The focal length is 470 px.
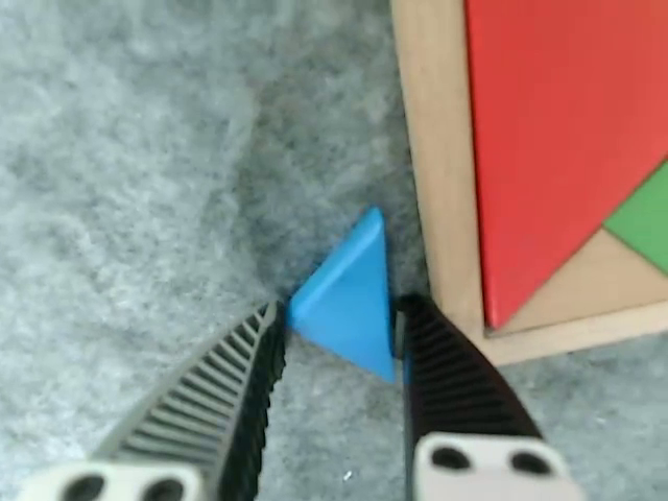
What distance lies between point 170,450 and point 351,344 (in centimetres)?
5.0

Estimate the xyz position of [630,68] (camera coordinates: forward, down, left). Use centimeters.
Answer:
(7.5, -2.8, -4.9)

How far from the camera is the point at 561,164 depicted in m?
0.085

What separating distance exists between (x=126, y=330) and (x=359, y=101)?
0.086 metres

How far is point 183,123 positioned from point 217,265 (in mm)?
35

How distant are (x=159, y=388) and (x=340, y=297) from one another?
1.67 inches

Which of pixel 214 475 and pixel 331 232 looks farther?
pixel 331 232

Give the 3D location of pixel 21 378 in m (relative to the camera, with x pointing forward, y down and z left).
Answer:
(0.141, 0.039, 0.089)

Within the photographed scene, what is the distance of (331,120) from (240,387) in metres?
0.054

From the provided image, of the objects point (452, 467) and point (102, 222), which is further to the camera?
point (102, 222)

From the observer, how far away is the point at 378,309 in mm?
110

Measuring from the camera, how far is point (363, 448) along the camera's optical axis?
6.12 inches

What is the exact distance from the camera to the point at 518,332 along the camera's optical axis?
0.374 feet

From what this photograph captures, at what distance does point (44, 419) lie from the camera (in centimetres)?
15.3

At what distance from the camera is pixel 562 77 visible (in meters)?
0.077

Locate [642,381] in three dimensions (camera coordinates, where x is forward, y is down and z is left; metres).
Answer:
(0.131, 0.037, -0.088)

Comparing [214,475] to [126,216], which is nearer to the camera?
[214,475]

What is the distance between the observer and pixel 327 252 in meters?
0.109

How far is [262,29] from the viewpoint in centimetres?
7.9

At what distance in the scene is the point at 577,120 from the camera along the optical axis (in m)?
0.081

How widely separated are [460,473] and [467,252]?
45 millimetres
